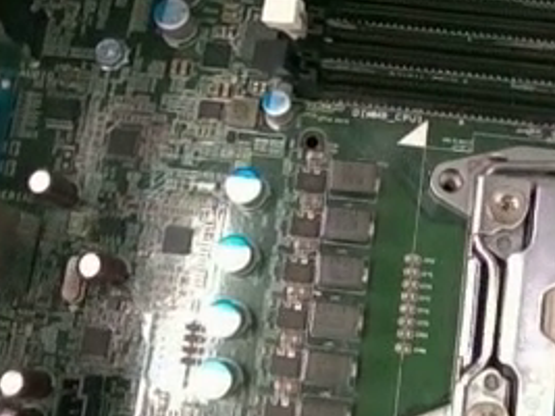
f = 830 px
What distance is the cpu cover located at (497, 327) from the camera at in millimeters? 171 millimeters
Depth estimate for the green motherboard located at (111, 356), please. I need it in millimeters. 186 millimeters
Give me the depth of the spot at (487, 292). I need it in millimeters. 173 millimeters
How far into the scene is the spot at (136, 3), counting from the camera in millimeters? 201 millimeters
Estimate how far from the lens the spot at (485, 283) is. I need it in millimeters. 174 millimeters
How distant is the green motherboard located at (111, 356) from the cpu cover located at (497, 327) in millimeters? 83 millimeters
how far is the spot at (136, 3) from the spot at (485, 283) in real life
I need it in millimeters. 105 millimeters
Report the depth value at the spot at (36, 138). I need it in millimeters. 198 millimeters
